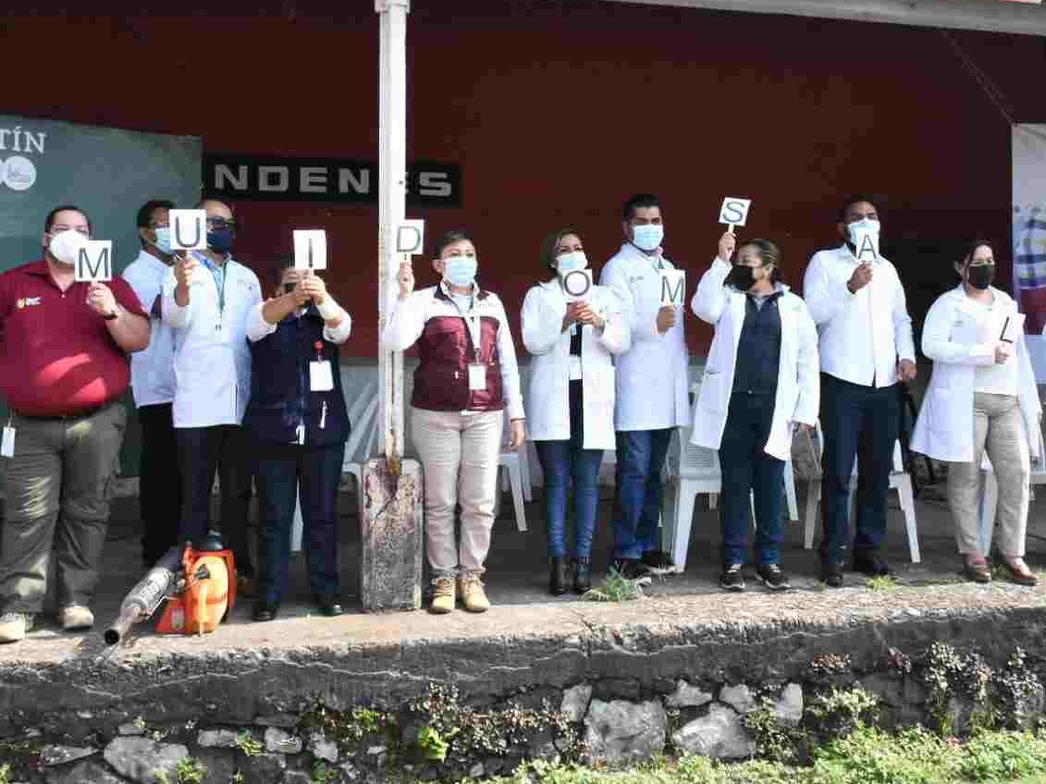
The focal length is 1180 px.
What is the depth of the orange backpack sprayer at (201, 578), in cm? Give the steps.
Edge pixels: (214, 534), (174, 634)
Actual size ≈ 39.4 cm
Apparent size = sqrt((214 - 174)^2 + (634 - 534)^2) = 108 px
Distance = focal length * actual size / apparent size = 1180 * 39.4 / 108 = 430.5 cm
